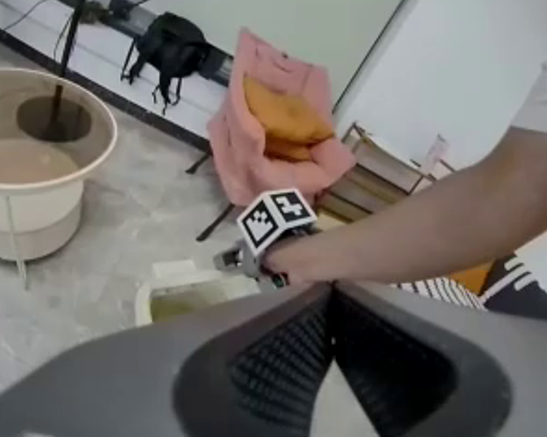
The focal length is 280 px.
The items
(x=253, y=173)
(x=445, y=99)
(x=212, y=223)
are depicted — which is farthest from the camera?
(x=445, y=99)

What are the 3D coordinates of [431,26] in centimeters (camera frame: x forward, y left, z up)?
(123.6, -93.5, 112.5)

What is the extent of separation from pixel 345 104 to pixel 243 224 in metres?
1.535

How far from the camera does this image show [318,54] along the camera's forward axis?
1593 mm

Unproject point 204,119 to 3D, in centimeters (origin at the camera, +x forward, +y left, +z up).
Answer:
(170.2, 45.2, 61.5)

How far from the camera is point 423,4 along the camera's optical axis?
3.827 ft

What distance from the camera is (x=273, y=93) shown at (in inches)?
53.75

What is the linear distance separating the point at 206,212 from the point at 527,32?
2.395 metres

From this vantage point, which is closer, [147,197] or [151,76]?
[147,197]

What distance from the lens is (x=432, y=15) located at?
3.924ft

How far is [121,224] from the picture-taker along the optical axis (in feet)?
3.822

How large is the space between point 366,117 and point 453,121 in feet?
2.077

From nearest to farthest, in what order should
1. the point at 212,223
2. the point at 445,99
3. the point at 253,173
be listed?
the point at 253,173, the point at 212,223, the point at 445,99

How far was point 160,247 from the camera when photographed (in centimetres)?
119.6

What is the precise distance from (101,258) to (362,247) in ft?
3.372

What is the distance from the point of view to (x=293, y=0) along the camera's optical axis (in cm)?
138.7

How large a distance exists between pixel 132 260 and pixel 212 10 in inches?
59.27

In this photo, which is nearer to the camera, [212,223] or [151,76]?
[212,223]

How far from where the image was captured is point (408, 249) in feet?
0.963

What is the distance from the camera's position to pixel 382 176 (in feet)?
5.965

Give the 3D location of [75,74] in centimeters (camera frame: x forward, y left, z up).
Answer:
(154.2, 136.6, 86.6)

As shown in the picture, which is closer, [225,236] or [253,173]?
[253,173]

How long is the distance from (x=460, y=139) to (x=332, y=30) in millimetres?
1187
